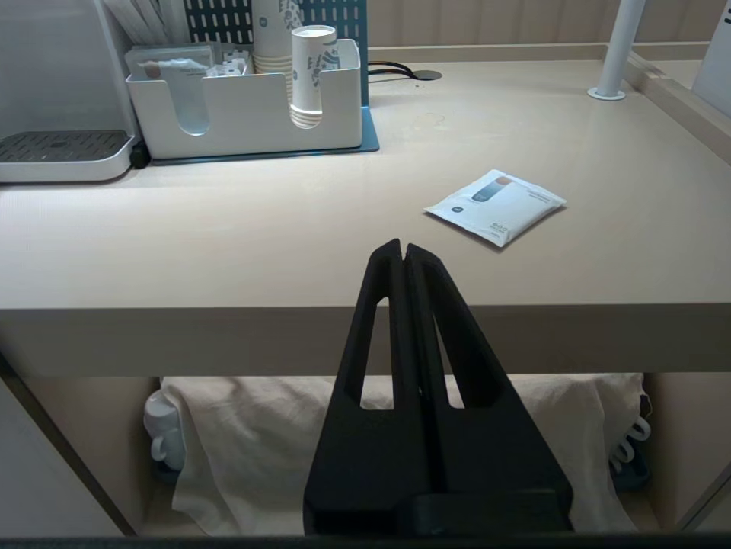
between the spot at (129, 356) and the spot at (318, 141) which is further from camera spot at (318, 141)
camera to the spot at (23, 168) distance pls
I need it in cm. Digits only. 58.4
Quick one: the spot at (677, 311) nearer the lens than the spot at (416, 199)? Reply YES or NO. YES.
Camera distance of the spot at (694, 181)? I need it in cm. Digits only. 57.5
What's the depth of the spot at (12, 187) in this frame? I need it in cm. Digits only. 59.1
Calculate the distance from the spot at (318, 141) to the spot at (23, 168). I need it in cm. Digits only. 35.0
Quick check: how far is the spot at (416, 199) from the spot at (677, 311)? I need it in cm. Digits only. 27.1
